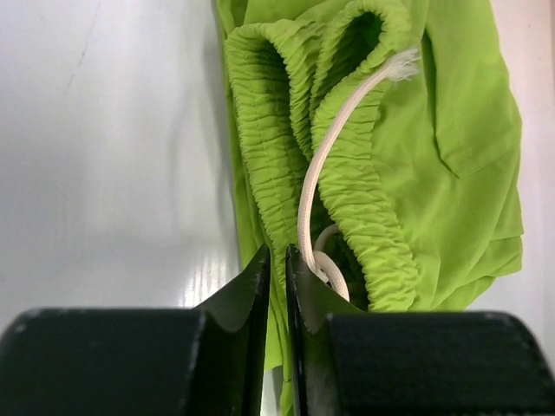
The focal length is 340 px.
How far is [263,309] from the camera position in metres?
0.099

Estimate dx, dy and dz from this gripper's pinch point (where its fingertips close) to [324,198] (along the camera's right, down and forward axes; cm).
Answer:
(2.3, -2.2, 1.2)

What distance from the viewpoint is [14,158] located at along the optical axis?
0.129 m

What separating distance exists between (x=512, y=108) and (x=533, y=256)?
0.760ft

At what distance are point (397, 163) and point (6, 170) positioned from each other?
0.196m

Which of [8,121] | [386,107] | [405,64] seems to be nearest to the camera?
[8,121]

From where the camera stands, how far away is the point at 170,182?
0.166 metres

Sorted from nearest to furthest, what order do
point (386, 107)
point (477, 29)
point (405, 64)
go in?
point (405, 64) → point (386, 107) → point (477, 29)

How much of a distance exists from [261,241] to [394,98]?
0.389ft

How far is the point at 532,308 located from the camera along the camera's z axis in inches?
15.61

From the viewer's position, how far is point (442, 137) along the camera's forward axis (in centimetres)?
23.8

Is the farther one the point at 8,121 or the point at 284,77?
the point at 284,77

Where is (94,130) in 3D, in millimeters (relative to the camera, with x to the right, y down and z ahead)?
(-81, -34, 147)

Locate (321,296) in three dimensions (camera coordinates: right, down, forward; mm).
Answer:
(11, 23, 88)

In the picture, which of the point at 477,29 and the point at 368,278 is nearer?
the point at 368,278

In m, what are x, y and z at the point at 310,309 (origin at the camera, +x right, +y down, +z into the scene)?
(0.007, 0.024, 0.078)

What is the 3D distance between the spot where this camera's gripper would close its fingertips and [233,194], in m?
0.047

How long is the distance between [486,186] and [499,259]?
6.7 centimetres

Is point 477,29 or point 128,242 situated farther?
point 477,29

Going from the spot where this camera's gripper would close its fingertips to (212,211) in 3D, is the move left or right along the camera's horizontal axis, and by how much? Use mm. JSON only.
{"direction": "left", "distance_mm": 33}

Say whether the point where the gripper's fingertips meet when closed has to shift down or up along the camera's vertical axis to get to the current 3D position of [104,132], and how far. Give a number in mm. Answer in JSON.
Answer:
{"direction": "up", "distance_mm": 51}

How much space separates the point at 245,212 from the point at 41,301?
0.319 ft

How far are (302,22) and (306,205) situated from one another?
0.278 ft

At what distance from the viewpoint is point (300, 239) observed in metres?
0.149

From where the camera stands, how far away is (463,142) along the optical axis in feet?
0.813

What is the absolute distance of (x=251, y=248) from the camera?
0.180 meters

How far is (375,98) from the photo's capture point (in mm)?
170
